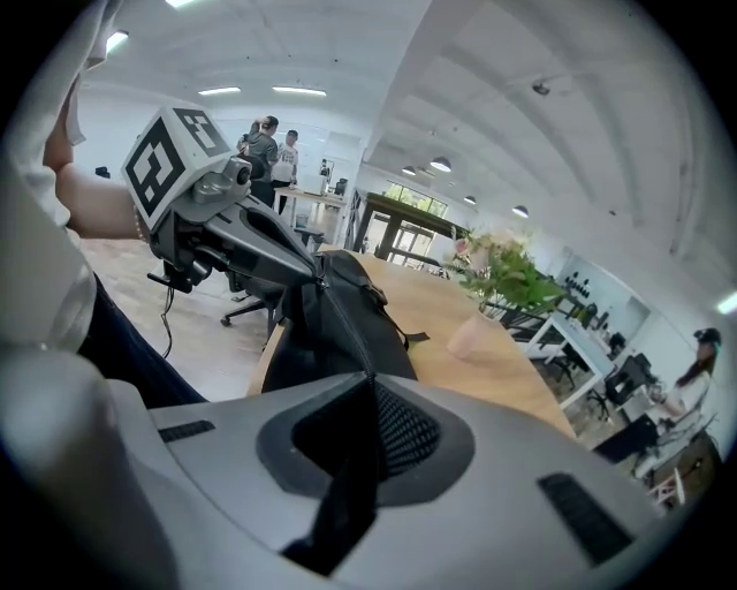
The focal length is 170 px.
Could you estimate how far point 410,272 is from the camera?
30.31 inches

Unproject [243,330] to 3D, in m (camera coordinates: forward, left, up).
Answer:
(1.124, 0.961, -0.305)

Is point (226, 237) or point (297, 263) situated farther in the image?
point (297, 263)

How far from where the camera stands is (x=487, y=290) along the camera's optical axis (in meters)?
0.305

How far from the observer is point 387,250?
910 mm

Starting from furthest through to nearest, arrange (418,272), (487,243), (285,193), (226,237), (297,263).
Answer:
(285,193) → (418,272) → (487,243) → (297,263) → (226,237)

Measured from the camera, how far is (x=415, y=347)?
1.258ft

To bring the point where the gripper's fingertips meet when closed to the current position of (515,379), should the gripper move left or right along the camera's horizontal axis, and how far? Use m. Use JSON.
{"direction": "right", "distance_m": 0.413}

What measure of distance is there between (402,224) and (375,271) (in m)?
0.339

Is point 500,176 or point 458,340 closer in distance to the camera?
point 458,340

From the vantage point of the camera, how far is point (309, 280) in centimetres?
16.3

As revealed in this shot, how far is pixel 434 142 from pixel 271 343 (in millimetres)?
5560

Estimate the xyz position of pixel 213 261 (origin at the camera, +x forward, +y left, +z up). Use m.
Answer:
(0.118, 0.135, 0.025)

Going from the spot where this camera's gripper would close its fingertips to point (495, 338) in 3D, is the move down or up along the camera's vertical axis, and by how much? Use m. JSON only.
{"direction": "down", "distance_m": 0.118}

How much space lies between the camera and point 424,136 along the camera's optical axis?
3545 millimetres

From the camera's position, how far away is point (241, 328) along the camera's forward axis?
112.2 cm

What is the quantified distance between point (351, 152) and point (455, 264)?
528.2 centimetres

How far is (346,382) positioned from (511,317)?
1935 millimetres

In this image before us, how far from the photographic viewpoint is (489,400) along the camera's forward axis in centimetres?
30.1

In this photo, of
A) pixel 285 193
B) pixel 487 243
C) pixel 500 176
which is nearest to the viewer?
pixel 487 243

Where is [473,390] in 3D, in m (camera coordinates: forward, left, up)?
(0.317, -0.225, -0.220)

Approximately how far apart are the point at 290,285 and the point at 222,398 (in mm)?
1133

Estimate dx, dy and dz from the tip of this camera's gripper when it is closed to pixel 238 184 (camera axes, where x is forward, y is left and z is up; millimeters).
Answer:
(18, 116, 151)

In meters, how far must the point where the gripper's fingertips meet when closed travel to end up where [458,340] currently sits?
0.361

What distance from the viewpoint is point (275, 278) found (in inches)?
5.76

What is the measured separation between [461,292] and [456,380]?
542 mm

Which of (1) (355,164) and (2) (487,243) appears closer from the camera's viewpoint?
(2) (487,243)
